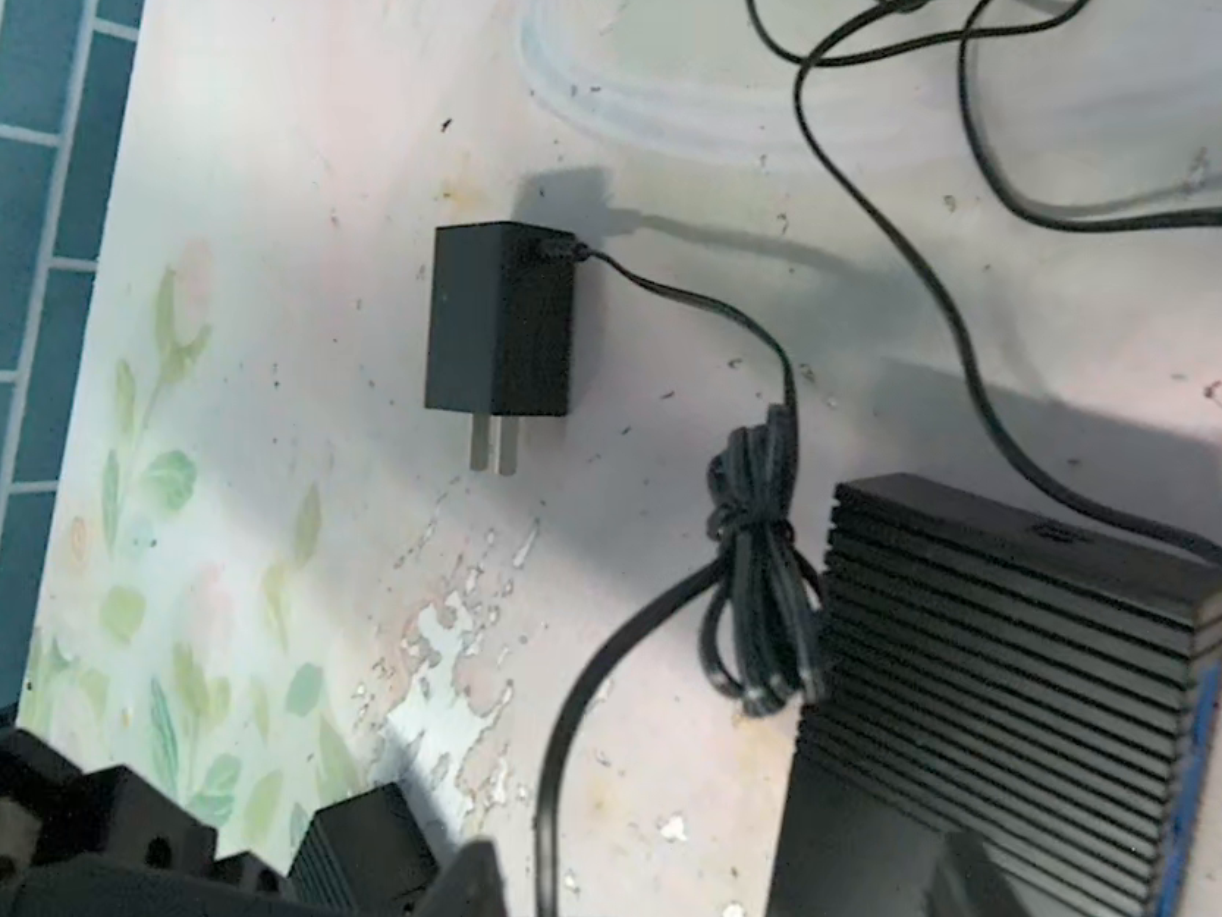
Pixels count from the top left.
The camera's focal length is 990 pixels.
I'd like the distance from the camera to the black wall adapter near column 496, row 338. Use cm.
It's about 26.2cm away.

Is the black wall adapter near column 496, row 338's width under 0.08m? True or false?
true

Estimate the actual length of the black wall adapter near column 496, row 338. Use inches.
Looks like 2.9in.

